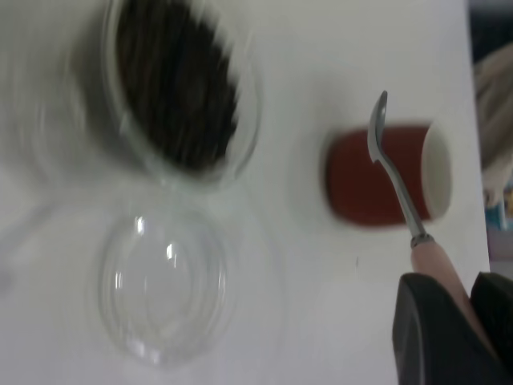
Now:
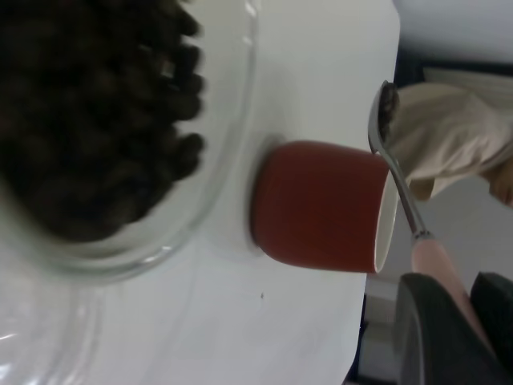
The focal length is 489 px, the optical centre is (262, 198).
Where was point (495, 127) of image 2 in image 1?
out of view
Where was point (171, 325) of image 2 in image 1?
[278, 279]
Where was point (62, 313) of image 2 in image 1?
[201, 267]
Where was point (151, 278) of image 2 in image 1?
[255, 246]
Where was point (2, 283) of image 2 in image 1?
[163, 248]
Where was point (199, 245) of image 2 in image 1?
[287, 221]
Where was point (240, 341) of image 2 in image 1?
[344, 297]
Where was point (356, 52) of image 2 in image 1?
[409, 44]
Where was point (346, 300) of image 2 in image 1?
[466, 270]
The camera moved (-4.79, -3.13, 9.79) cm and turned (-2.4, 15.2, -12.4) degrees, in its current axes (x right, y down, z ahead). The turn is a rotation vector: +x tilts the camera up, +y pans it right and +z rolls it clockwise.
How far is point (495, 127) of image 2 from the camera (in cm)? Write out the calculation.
In image 1: out of view, so can't triangulate
Estimated depth: about 102.4 cm
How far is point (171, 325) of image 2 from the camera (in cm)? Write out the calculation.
In image 1: (278, 279)
Lens distortion: small
Corrected for the turn = (278, 279) rotated by (2.4, -15.2, 12.4) degrees = (131, 248)
Parallax in y = 248 - 325 = -77 px
Pixels from centre = 248 - 198 = 50 px
Depth = (focal length * move down - pixels from centre * move ahead) / parallax = (489 * (-3.13) - 50 * 9.79) / (-77) = (-1530.57 - 489.5) / (-77) = -2020.07 / (-77) = 26.2 cm
